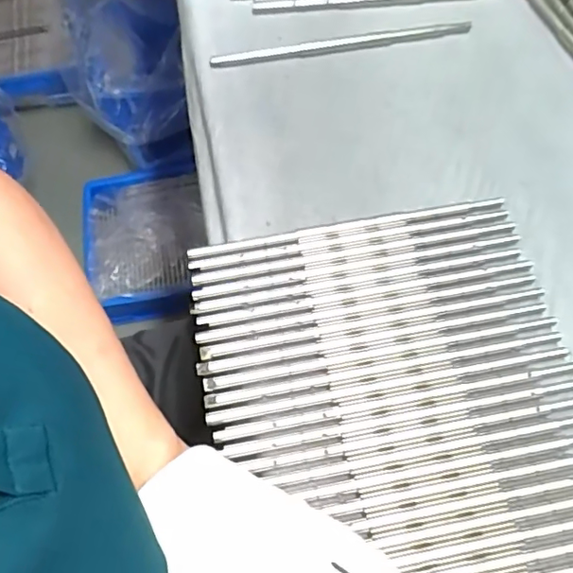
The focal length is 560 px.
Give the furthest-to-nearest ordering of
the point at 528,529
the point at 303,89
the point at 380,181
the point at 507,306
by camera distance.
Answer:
the point at 303,89
the point at 380,181
the point at 507,306
the point at 528,529

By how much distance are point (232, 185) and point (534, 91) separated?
0.237 meters

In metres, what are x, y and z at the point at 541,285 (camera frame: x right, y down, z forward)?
(0.160, -0.001, 0.358)

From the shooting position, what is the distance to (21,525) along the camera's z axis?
18.5 cm

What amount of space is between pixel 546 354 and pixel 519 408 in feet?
0.132

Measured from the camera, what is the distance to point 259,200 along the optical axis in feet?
1.280

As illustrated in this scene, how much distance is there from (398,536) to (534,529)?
7.0 cm

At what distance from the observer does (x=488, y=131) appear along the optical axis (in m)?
0.410

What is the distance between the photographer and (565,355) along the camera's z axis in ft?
1.106

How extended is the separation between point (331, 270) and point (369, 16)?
0.792ft

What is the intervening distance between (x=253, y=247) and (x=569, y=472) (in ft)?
0.736

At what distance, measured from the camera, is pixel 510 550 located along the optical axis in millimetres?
289

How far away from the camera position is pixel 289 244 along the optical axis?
1.218 ft

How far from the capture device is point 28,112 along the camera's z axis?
1.301 metres

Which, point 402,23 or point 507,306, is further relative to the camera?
point 402,23

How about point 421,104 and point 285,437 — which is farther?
point 421,104

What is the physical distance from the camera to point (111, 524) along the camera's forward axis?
0.217 m

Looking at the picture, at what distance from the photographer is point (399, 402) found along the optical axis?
323mm

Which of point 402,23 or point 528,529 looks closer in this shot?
point 528,529

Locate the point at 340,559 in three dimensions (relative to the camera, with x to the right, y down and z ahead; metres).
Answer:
(0.026, 0.131, 0.269)

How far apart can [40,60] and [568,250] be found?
132.0cm

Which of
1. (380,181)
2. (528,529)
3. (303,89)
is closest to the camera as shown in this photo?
(528,529)

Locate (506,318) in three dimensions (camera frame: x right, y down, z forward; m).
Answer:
(0.134, 0.019, 0.348)
